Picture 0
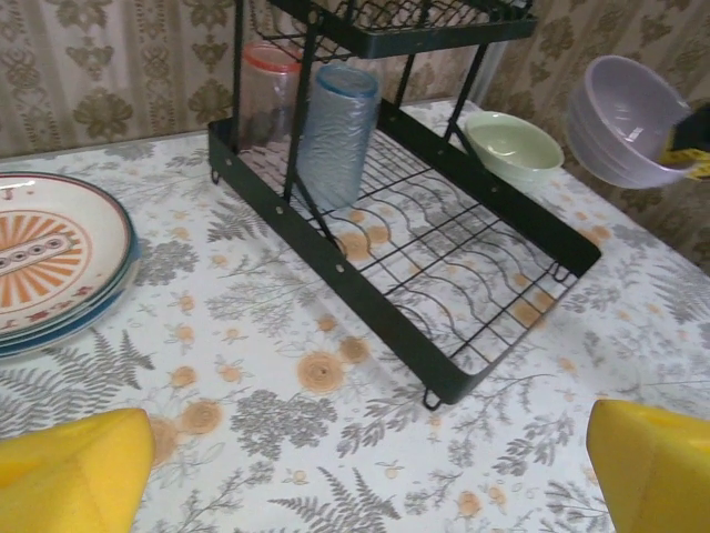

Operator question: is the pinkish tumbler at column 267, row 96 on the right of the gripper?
nope

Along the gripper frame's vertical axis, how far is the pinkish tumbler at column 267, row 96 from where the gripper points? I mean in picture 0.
3.6cm up in the tool frame.

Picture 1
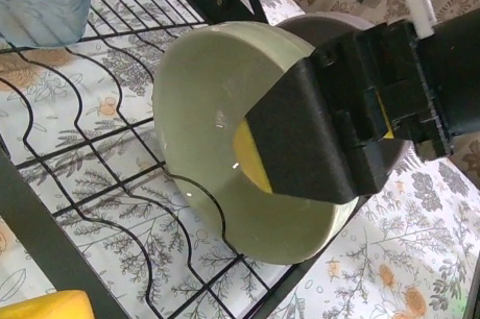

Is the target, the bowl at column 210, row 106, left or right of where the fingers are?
Should be left.

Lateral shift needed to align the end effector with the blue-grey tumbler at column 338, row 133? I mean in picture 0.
2.5cm left, approximately.

